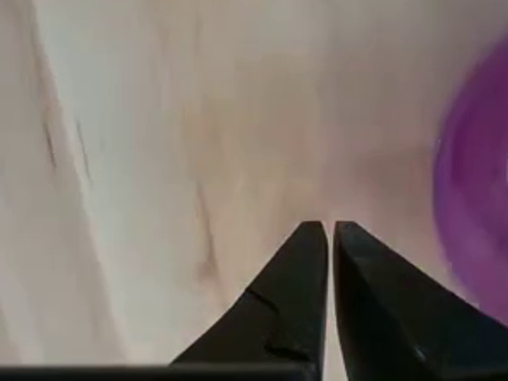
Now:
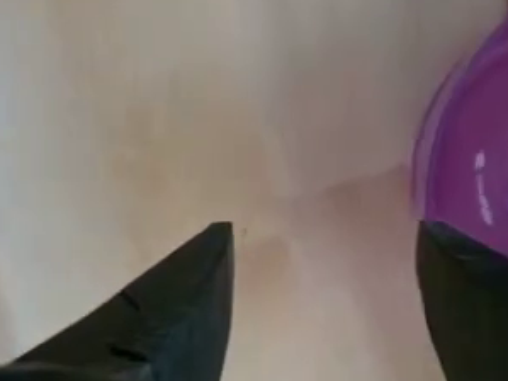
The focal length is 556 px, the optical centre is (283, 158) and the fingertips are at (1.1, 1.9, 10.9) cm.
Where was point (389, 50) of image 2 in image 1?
[426, 39]
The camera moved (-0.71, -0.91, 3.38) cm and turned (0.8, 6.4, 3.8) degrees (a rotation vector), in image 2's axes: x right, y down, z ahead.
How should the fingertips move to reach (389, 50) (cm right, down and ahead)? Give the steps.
In image 1: (426, 39)
Lens distortion: small
With the camera's turn undone = (426, 39) rotated by (-0.8, -6.4, -3.8) degrees = (353, 43)
Disparity in x = 353 - 389 = -36 px
Pixels from centre = 353 - 283 = 70 px
Depth = (focal length · move right - pixels from centre · move ahead) / disparity = (556 · (-0.71) - 70 · 3.38) / (-36) = (-394.76 - 236.6) / (-36) = -631.36 / (-36) = 17.5 cm
Right of the camera = (x - centre x) · depth / focal length = (389 - 283) · 17.5 / 556 = 3.3 cm
Down from the camera = (y - centre y) · depth / focal length = (50 - 158) · 17.5 / 556 = -3.4 cm
Offset = (right, down, depth) - fingertips = (3.3, -3.4, 17.5) - (1.1, 1.9, 10.9) = (2.2, -5.3, 6.6) cm
Between the fingers? no
